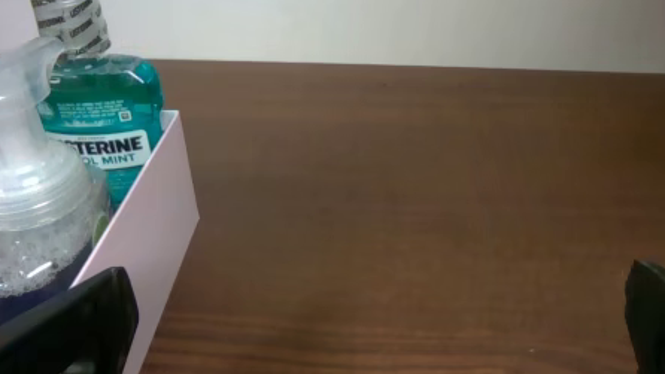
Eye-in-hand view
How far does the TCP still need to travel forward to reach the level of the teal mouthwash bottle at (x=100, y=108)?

18.3 centimetres

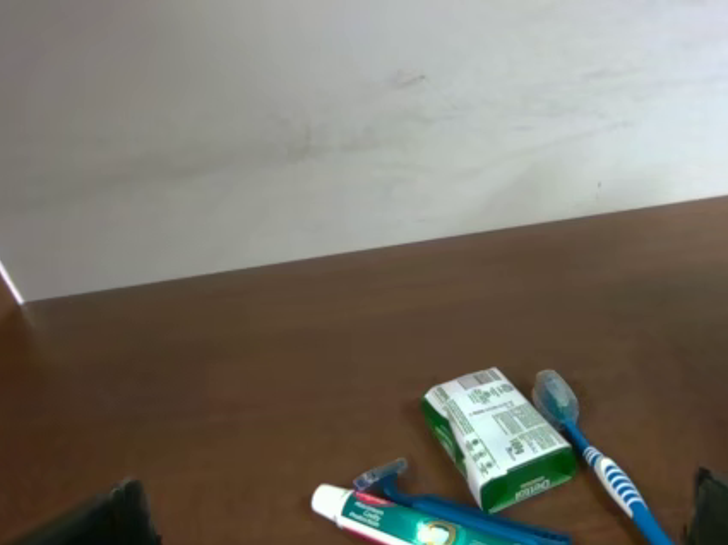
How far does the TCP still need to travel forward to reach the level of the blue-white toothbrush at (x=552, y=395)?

21.4 centimetres

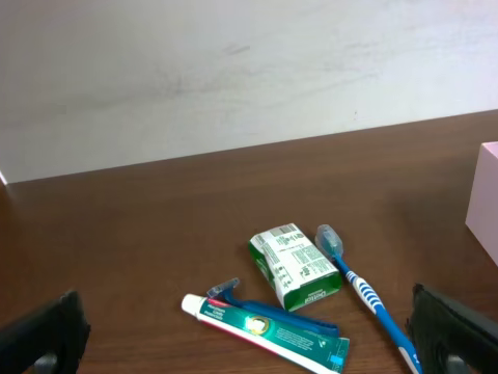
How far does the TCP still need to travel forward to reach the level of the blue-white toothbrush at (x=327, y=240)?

21.3 centimetres

